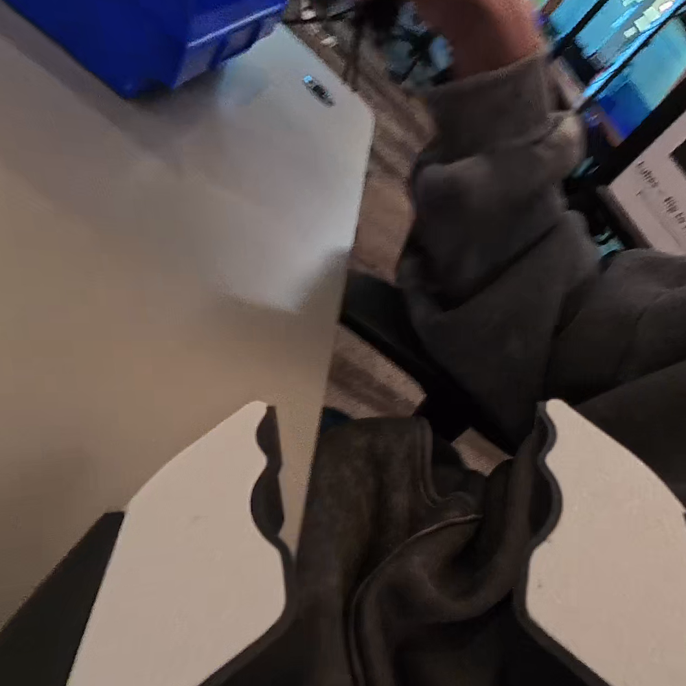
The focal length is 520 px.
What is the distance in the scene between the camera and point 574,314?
0.364 meters

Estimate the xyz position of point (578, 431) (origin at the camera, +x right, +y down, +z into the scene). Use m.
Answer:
(0.050, 0.018, 0.104)

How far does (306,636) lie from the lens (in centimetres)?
24.3

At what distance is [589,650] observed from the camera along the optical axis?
0.187ft

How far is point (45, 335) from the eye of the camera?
217mm

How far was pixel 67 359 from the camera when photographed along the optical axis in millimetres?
216

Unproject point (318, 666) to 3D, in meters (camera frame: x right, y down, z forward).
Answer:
(-0.012, 0.158, 0.234)

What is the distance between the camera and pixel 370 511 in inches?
13.17

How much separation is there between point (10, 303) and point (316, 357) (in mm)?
142

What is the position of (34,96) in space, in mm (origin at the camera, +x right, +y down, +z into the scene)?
(-145, -114, 304)

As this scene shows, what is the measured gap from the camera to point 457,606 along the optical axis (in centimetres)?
25.3

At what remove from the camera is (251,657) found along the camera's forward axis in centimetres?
6.2

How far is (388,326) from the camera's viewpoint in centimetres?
42.4
